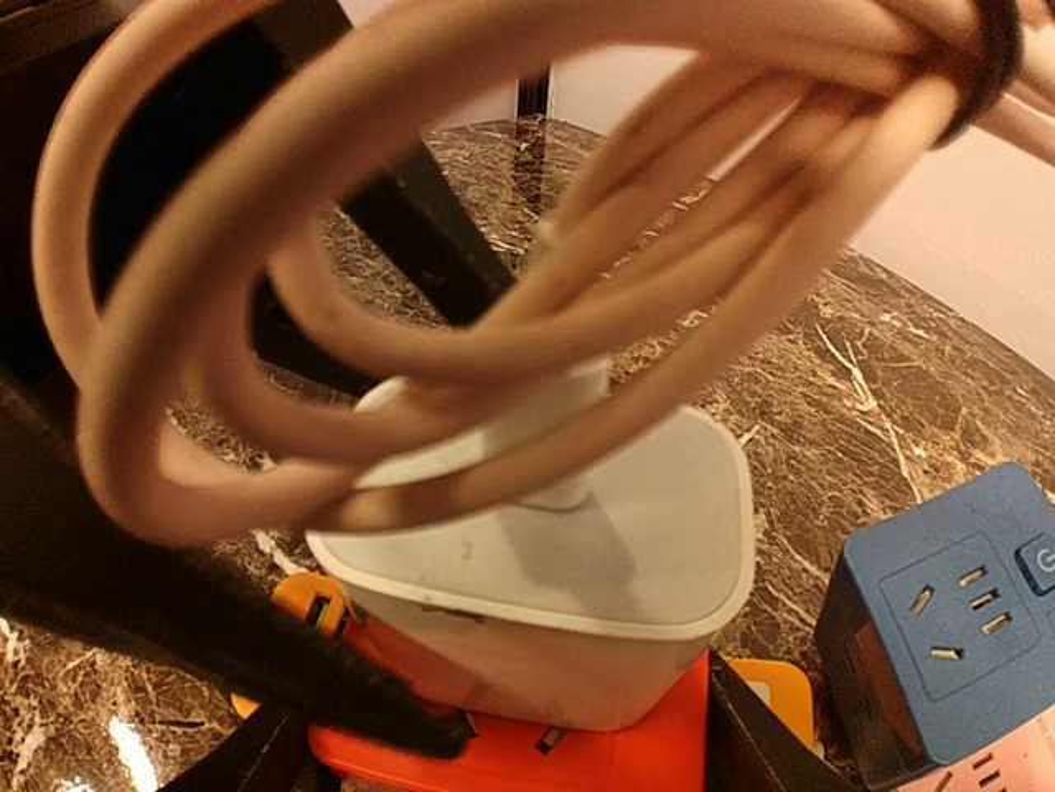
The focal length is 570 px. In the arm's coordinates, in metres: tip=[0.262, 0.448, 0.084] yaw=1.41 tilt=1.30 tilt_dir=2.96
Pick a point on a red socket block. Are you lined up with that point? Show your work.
Red socket block: at (544, 751)
Where the gripper would land if lowered vertically: (514, 684)
Error right in the picture: about 0.004 m
Error up in the picture: about -0.017 m
Picture right, in the arm's axes = (cos(yaw), sin(yaw)) = (cos(1.41), sin(1.41)) = (0.160, 0.987)
Picture up, in the arm's axes = (-sin(yaw), cos(yaw)) = (-0.987, 0.160)
Move = error right * picture right + error up * picture up = 0.004 * (0.160, 0.987) + (-0.017) * (-0.987, 0.160) = (0.017, 0.001) m
New position = tip + move = (0.262, 0.448) + (0.017, 0.001) = (0.279, 0.449) m
Length of the move = sqrt(0.017^2 + 0.001^2) = 0.017 m
Lined up (within 0.02 m)? 0.017 < 0.02, so yes
